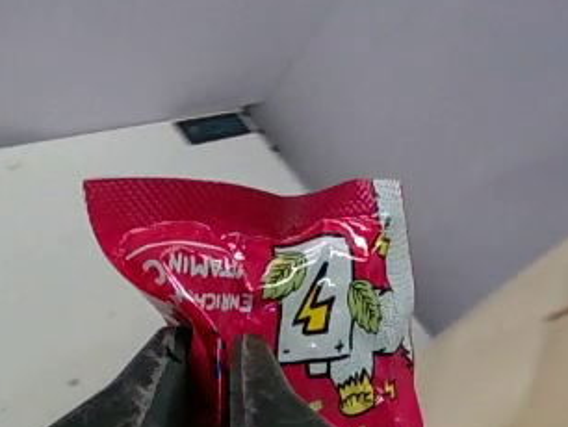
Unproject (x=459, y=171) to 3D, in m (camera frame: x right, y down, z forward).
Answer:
(0.188, -0.044, 0.803)

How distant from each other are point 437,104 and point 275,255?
2.243 ft

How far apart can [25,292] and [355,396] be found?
1.410ft

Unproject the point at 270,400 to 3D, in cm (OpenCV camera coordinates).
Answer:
(-0.2, 2.6, 10.2)

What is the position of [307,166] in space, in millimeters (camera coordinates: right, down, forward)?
(28, -57, 918)

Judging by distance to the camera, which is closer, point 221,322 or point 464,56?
point 221,322

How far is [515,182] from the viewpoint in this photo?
76.9 cm

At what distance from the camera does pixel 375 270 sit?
165mm

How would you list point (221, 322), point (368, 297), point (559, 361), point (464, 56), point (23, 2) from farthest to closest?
point (464, 56)
point (23, 2)
point (559, 361)
point (368, 297)
point (221, 322)

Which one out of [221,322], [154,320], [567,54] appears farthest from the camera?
[567,54]

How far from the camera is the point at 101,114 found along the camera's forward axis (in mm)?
694

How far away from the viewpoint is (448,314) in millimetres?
841

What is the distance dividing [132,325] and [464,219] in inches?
15.91

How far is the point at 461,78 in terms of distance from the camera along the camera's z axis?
783 mm

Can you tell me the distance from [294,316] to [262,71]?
2.324 ft

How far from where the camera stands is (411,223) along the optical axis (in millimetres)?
848

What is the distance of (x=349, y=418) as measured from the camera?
0.519 feet

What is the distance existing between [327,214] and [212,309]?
3.6 centimetres

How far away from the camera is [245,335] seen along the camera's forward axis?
141 millimetres

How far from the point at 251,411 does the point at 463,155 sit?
2.398 feet

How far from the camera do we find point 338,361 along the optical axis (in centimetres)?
15.8

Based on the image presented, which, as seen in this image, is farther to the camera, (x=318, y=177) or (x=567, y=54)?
(x=318, y=177)

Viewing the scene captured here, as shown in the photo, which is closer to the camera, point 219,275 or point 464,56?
point 219,275
